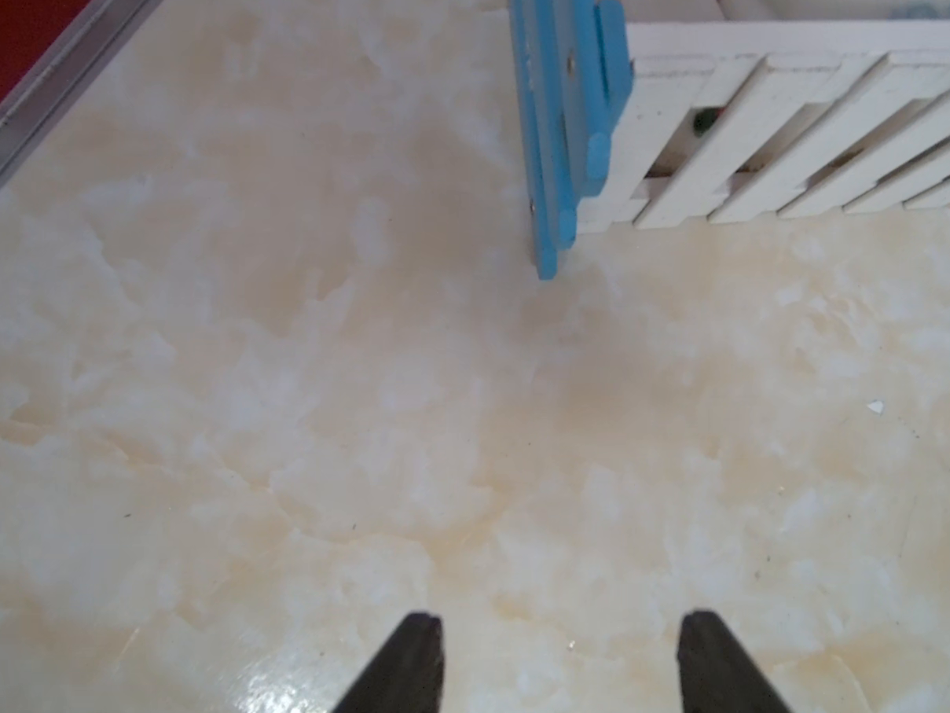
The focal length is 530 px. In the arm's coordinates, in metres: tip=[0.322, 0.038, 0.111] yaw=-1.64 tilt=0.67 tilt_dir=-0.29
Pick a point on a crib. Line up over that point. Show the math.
Crib: at (771, 126)
Spot straight below the gripper: (509, 545)
Error right in the image ≈ 0.065 m
Error up in the image ≈ 0.115 m
Image right, in the arm's axes = (cos(yaw), sin(yaw)) = (cos(-1.64), sin(-1.64)) = (-0.069, -0.998)
Image up, in the arm's axes = (-sin(yaw), cos(yaw)) = (0.998, -0.069)
Move = error right × image right + error up × image up = 0.065 × (-0.069, -0.998) + 0.115 × (0.998, -0.069) = (0.110, -0.073) m
Target = tip + move = (0.322, 0.038) + (0.110, -0.073) = (0.432, -0.035) m
Distance to move = √(0.110² + (-0.073)²) = 0.132 m
Lined up already (within 0.02 m)? 0.132 ≥ 0.02, so no
